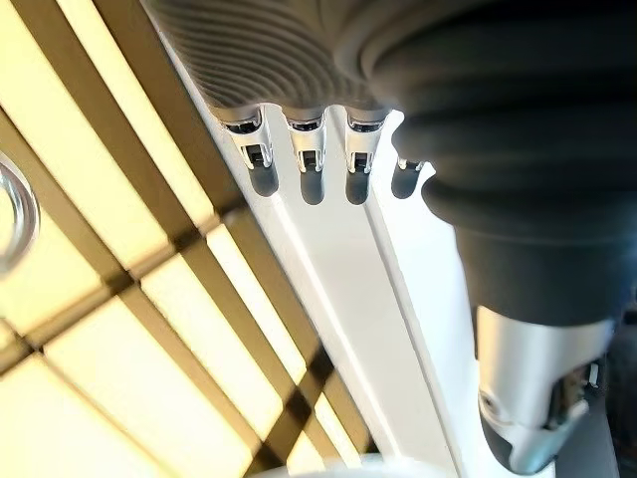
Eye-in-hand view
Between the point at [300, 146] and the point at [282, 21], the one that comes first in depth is the point at [282, 21].
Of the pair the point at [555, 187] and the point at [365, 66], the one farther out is the point at [365, 66].
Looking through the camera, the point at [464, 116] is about 6 centimeters away.
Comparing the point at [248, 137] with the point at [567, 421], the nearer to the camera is the point at [567, 421].
